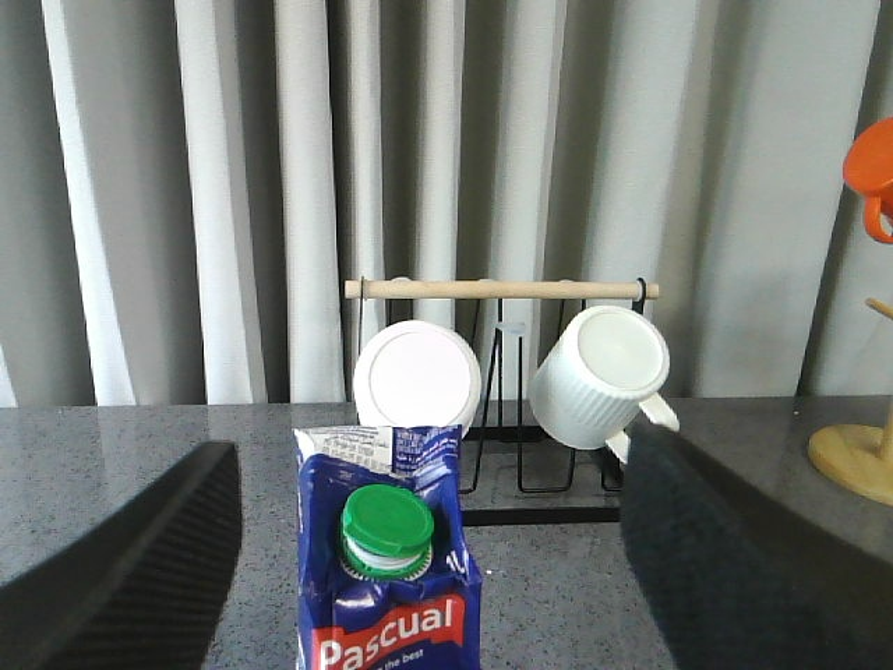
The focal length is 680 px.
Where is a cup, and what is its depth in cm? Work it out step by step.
Pixel: (603, 373)
Edges: (554, 347), (675, 429)
Size in the image = √((675 − 554)² + (429 − 347)²) = 146 px
Actual size ≈ 10.0 cm
Distance = focal length × actual size ÷ size in the image = 680 × 10.0 ÷ 146 = 46.6 cm
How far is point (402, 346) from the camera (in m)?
0.462
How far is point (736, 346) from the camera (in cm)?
74.8
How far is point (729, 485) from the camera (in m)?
0.088
